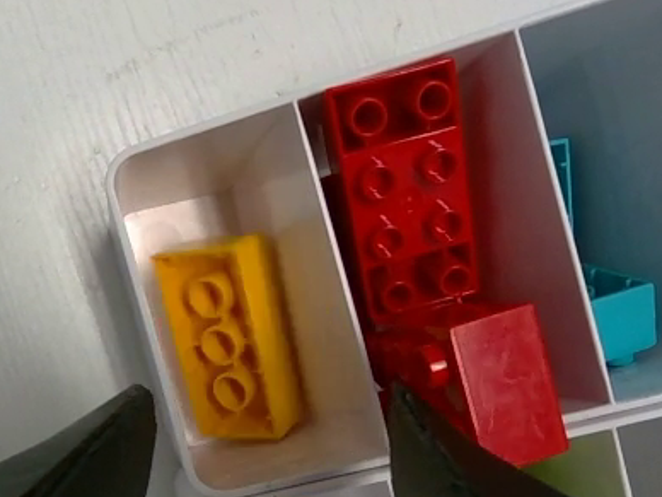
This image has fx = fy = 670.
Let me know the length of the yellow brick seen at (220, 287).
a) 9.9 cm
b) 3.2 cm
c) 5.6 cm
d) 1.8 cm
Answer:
c) 5.6 cm
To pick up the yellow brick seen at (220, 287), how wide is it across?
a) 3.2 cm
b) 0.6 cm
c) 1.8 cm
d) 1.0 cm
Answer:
a) 3.2 cm
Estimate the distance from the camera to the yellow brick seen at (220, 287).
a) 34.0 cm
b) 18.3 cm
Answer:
b) 18.3 cm
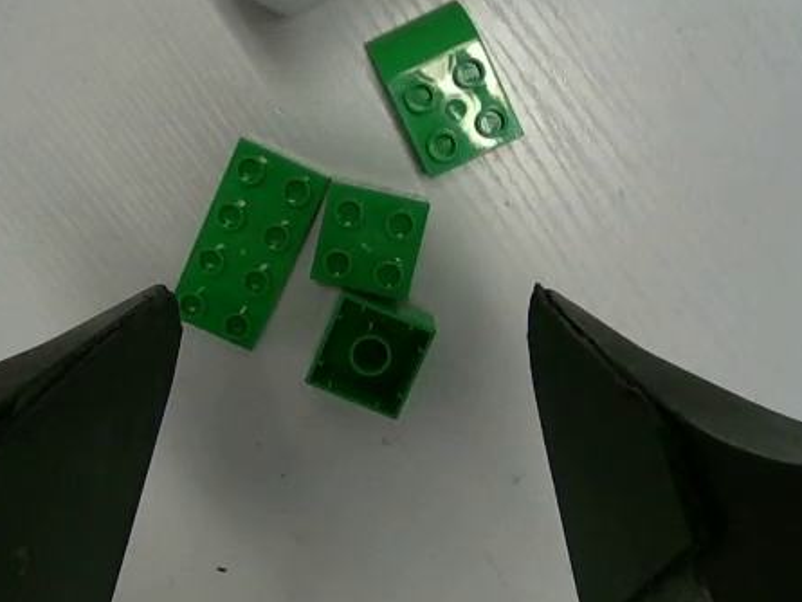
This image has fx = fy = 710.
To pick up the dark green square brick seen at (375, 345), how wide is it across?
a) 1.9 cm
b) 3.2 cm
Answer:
b) 3.2 cm
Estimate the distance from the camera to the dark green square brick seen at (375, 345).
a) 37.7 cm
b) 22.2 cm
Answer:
b) 22.2 cm
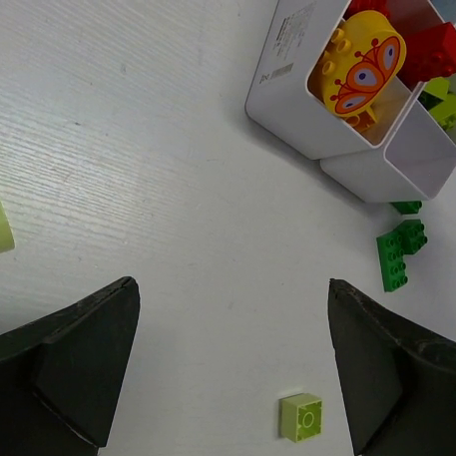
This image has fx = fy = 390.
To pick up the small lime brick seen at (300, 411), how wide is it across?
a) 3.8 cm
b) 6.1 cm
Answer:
a) 3.8 cm
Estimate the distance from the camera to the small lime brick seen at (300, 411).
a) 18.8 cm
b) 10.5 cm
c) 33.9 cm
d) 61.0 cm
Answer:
c) 33.9 cm
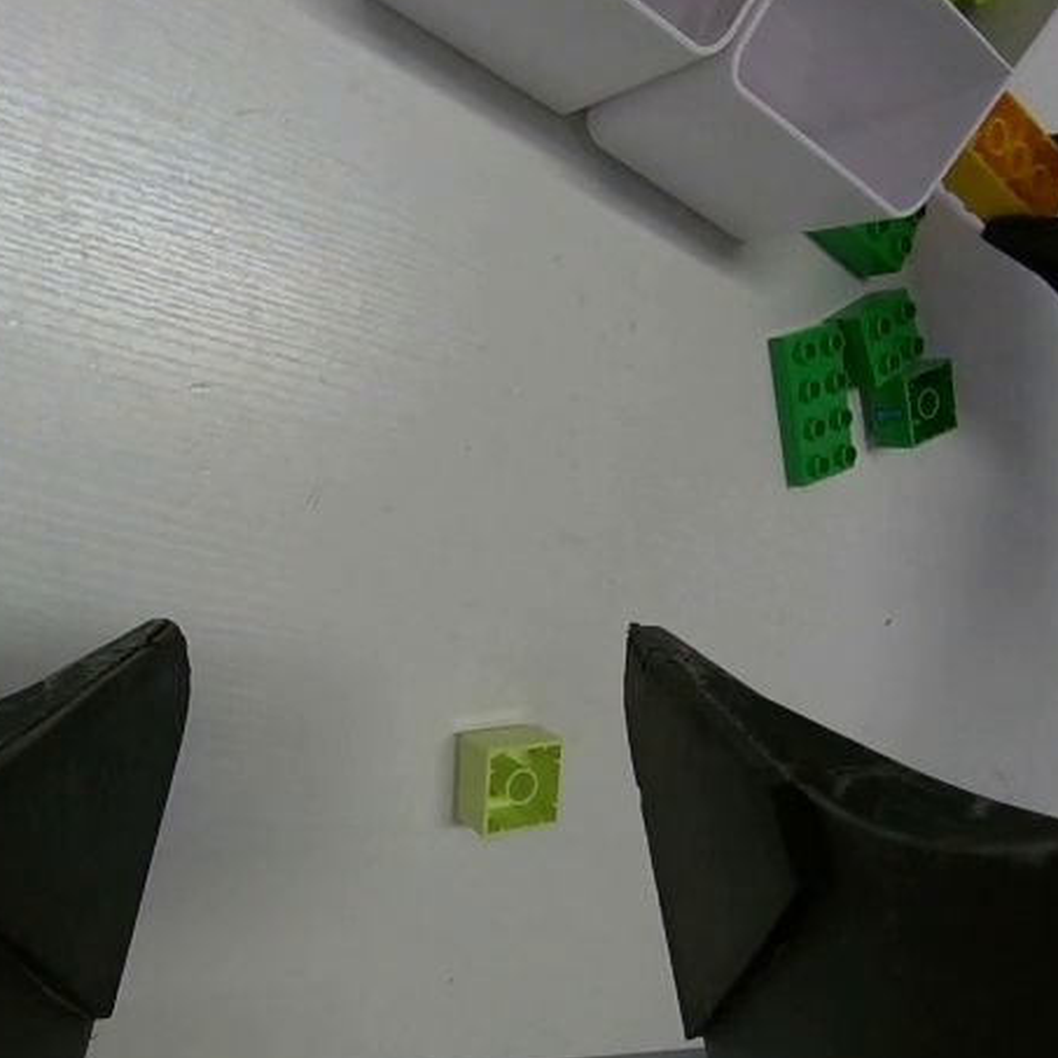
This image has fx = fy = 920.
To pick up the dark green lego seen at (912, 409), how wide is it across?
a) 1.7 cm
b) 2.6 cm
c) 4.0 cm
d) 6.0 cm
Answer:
c) 4.0 cm
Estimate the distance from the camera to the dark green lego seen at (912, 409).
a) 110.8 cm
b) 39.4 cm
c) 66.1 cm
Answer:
b) 39.4 cm
